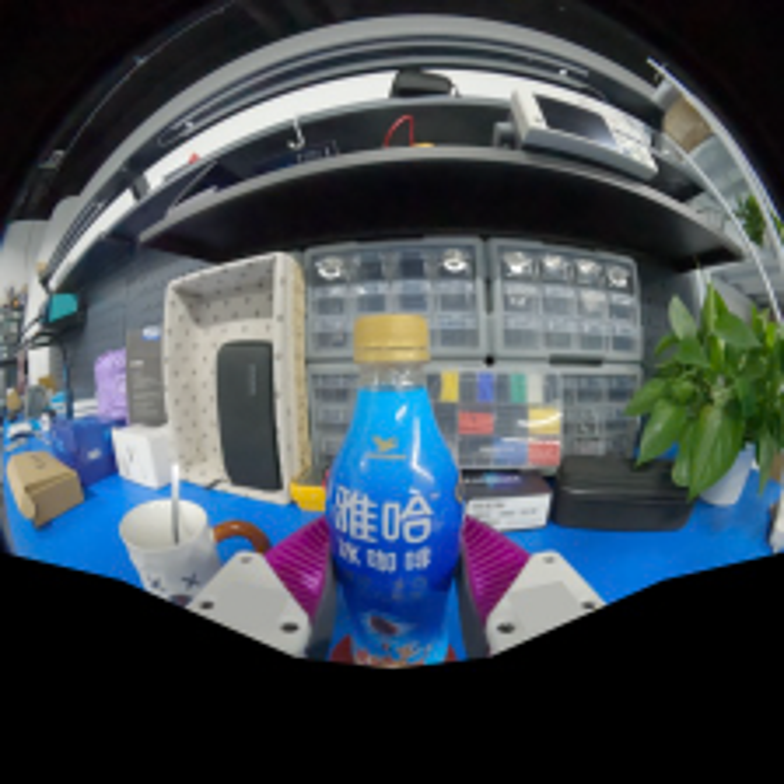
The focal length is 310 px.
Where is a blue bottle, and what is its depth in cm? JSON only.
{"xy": [393, 519], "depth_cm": 9.2}
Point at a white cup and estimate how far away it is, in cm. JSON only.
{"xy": [166, 540], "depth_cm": 18.2}
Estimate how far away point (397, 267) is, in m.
0.430
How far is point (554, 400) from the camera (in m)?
0.377
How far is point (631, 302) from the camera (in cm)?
37.5
